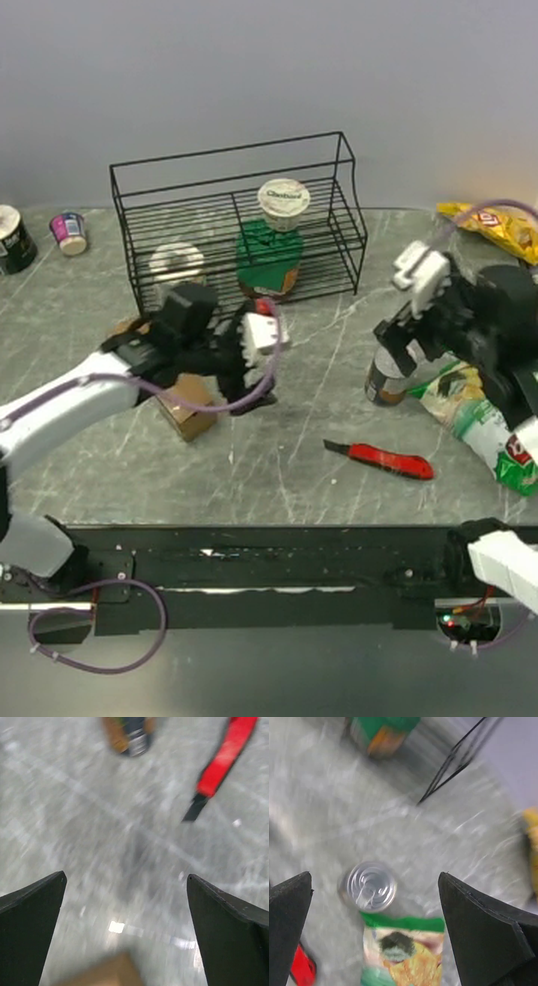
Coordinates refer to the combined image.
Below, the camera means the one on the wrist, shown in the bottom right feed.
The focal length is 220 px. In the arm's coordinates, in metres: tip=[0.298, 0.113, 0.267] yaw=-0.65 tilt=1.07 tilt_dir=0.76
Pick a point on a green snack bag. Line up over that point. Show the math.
Green snack bag: at (403, 952)
Where the gripper would land: (337, 884)
Gap right in the picture ≈ 0.094 m
Gap up in the picture ≈ -0.102 m
Picture right, in the arm's axes = (cos(yaw), sin(yaw)) = (cos(-0.65), sin(-0.65)) = (0.796, -0.605)
Picture up, in the arm's axes = (-sin(yaw), cos(yaw)) = (0.605, 0.796)
Move = gap right × picture right + gap up × picture up = 0.094 × (0.796, -0.605) + (-0.102) × (0.605, 0.796) = (0.013, -0.138) m
Goal = tip + move = (0.298, 0.113) + (0.013, -0.138) = (0.311, -0.025) m
Length of the move = √(0.013² + (-0.138)²) = 0.139 m
Lined up before moving (within 0.02 m)? 0.139 ≥ 0.02, so no
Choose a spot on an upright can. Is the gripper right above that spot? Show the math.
Upright can: at (366, 885)
Where the gripper would land: (337, 884)
Gap right in the picture ≈ 0.032 m
Gap up in the picture ≈ -0.004 m
Picture right, in the arm's axes = (cos(yaw), sin(yaw)) = (cos(-0.65), sin(-0.65)) = (0.796, -0.605)
Picture up, in the arm's axes = (-sin(yaw), cos(yaw)) = (0.605, 0.796)
Move = gap right × picture right + gap up × picture up = 0.032 × (0.796, -0.605) + (-0.004) × (0.605, 0.796) = (0.023, -0.023) m
Goal = tip + move = (0.298, 0.113) + (0.023, -0.023) = (0.321, 0.090) m
Length of the move = √(0.023² + (-0.023)²) = 0.033 m
Lined up (within 0.02 m)? 0.033 ≥ 0.02, so no
